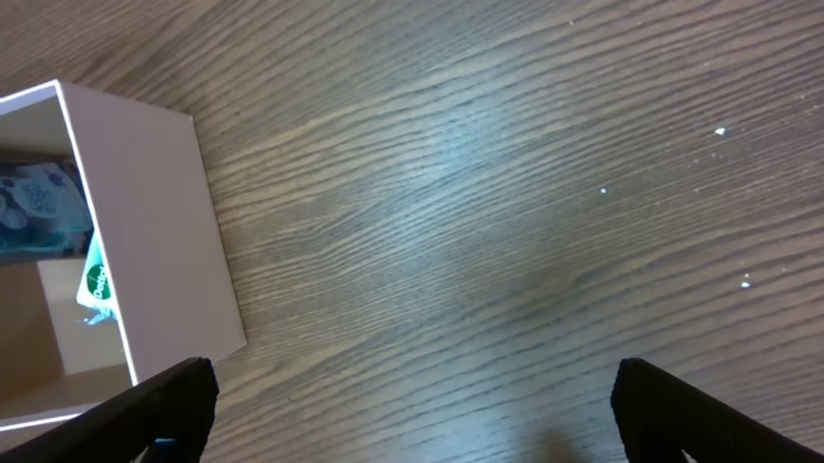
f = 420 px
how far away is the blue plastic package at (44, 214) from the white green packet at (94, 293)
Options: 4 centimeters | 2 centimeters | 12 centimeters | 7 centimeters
7 centimeters
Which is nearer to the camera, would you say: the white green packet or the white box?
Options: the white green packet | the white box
the white box
